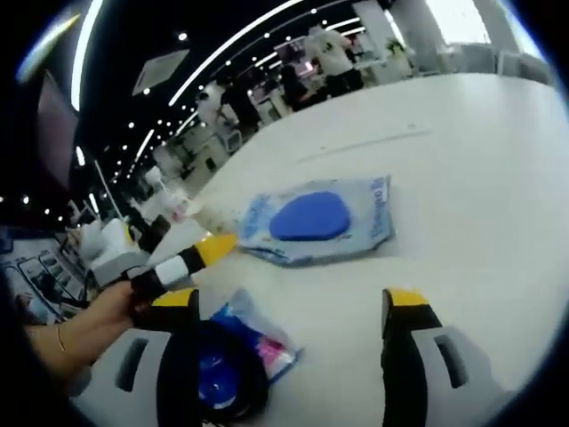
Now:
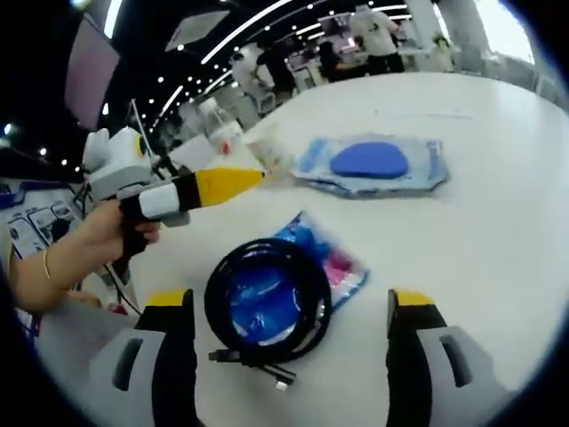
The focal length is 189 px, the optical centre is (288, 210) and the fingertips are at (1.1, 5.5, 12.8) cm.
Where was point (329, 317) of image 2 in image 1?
[267, 388]
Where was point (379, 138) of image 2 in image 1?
[320, 187]
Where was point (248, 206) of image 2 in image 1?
[197, 280]
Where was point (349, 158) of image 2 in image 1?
[288, 219]
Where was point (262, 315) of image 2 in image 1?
[217, 383]
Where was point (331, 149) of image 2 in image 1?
[273, 205]
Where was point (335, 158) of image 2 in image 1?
[275, 219]
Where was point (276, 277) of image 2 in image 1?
[218, 355]
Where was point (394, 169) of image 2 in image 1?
[333, 227]
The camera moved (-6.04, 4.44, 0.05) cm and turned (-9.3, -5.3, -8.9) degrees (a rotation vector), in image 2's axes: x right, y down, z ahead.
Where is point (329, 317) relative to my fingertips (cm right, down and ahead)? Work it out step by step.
Match in image 1: (267, 388)
Lens distortion: too large to triangulate
Depth ~ 12.1 cm
Right of the camera ~ 3.0 cm
Down from the camera ~ 7.9 cm
From the fingertips = (right, down, depth) - fingertips = (3.0, 7.9, 12.1) - (1.1, 5.5, 12.8) = (1.9, 2.4, -0.7) cm
Between the fingers? no
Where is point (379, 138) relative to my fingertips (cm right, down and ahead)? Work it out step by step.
Match in image 1: (320, 187)
Lens distortion: too large to triangulate
Depth ~ 24.8 cm
Right of the camera ~ 13.8 cm
Down from the camera ~ -10.9 cm
From the fingertips = (right, down, depth) - fingertips = (13.8, -10.9, 24.8) - (1.1, 5.5, 12.8) = (12.7, -16.4, 12.0) cm
Between the fingers? no
